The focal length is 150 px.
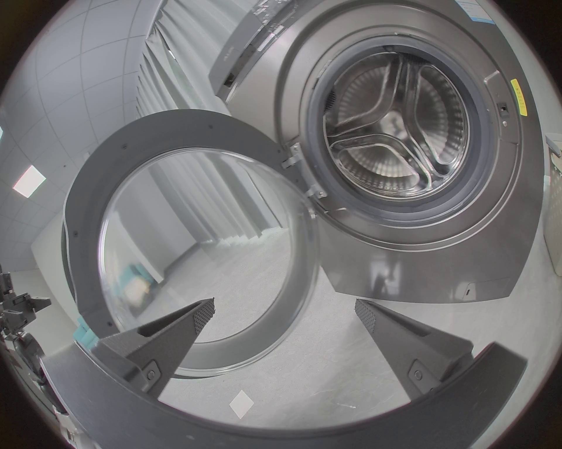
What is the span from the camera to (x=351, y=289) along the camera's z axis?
0.46 m

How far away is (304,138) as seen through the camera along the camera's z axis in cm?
25.4

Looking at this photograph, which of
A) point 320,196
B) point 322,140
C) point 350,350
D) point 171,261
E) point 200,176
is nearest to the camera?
point 322,140

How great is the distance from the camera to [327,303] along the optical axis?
53.5 centimetres

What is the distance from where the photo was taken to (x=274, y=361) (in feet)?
1.36

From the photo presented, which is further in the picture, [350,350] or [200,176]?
[200,176]

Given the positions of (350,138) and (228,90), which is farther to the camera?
(350,138)

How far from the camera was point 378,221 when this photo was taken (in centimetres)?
25.7

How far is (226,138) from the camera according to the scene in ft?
0.68

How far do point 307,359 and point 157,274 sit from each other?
2.50 meters

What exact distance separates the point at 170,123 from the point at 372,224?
36.8 cm

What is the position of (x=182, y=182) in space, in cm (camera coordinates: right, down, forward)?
(-123.9, -52.7, 168.4)

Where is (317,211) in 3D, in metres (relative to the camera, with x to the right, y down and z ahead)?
(0.077, -0.027, 0.320)

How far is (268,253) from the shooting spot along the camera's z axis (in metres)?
1.20

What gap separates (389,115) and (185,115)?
0.52 metres

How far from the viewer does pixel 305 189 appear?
12.15 inches

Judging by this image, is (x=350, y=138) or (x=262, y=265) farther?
(x=262, y=265)

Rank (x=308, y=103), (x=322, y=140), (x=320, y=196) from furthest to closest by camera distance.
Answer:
(x=320, y=196) → (x=322, y=140) → (x=308, y=103)

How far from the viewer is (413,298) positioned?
12.33 inches

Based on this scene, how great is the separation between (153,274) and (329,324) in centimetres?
256.1

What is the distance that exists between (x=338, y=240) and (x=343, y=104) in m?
0.46

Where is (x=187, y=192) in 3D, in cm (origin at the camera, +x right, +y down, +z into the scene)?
(-120.6, -42.0, 176.3)
